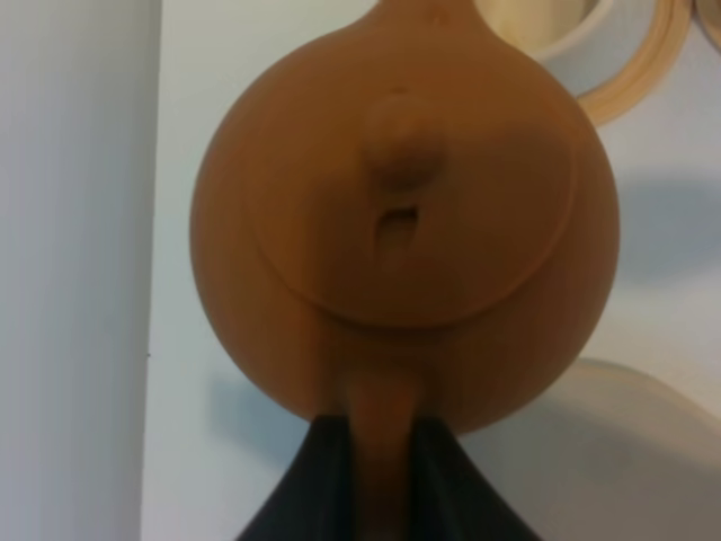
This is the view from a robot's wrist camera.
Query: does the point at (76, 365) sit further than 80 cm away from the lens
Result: no
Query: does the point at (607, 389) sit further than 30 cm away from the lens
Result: no
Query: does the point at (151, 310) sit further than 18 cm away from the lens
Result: yes
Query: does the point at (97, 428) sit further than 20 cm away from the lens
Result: yes
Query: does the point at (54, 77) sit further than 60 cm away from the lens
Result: no
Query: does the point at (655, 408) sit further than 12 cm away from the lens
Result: yes
